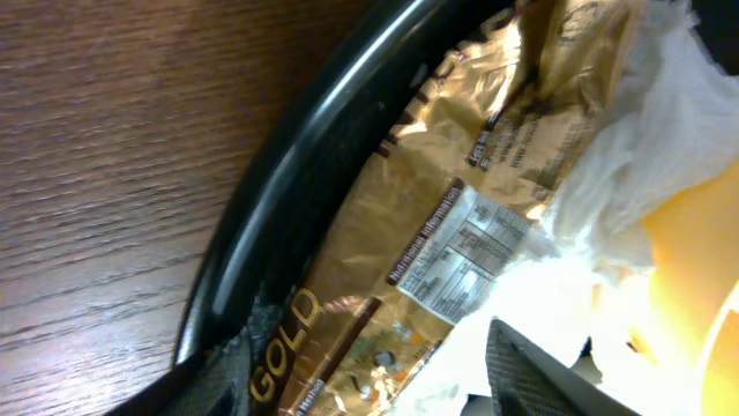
Of point [331, 65] and point [198, 250], the one sitting further away is point [198, 250].
Looking through the camera, point [233, 298] is about 8 centimeters away.
The vector from point [105, 169] to point [198, 250] has a length of 3 centimeters.
Looking through the camera, point [358, 371] is about 8 centimeters away.
The distance from the camera to point [169, 163] is 9 centimeters.
The estimated depth of point [256, 139] from the camera is 9 centimeters.
Point [105, 169] appears at a camera distance of 9 centimeters.
A straight line from point [233, 298] to point [358, 371] would be 3 centimeters long.
